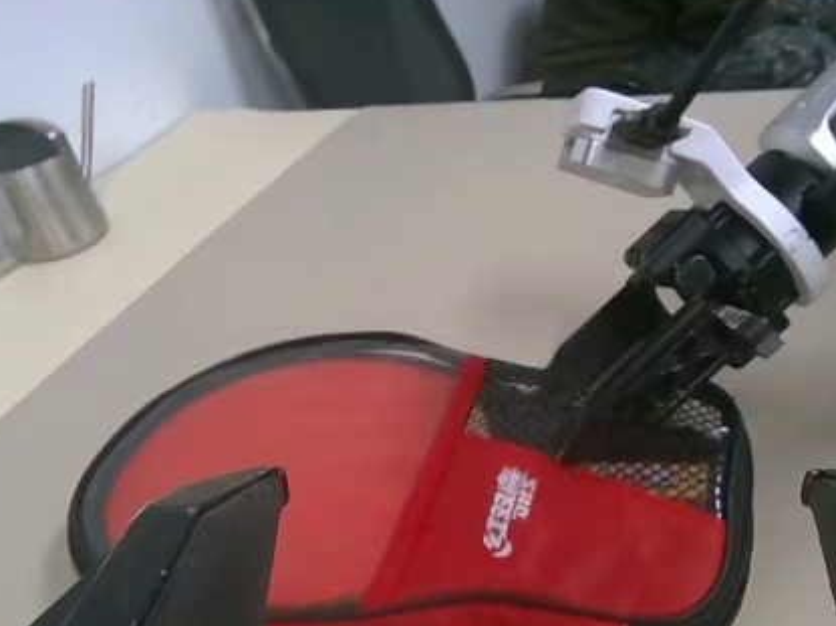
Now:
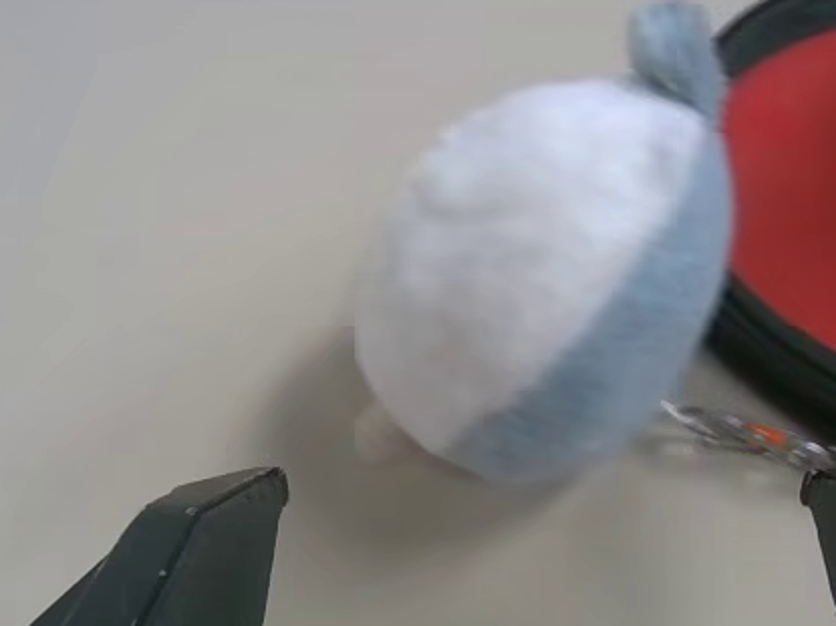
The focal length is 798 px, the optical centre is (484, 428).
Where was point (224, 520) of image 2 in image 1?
on the gripper
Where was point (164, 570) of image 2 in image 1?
on the gripper
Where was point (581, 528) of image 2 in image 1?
out of view
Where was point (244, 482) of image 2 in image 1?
on the gripper
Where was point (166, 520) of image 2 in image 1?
on the gripper
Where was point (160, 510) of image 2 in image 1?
on the gripper
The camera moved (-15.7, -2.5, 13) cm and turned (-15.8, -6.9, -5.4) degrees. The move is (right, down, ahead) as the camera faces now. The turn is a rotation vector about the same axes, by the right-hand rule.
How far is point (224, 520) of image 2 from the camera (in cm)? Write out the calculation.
Match in image 1: it moves with the camera, so can't triangulate
Estimated depth: about 8.1 cm
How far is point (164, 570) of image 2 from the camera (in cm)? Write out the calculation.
Match in image 1: it moves with the camera, so can't triangulate
Estimated depth: about 6.8 cm
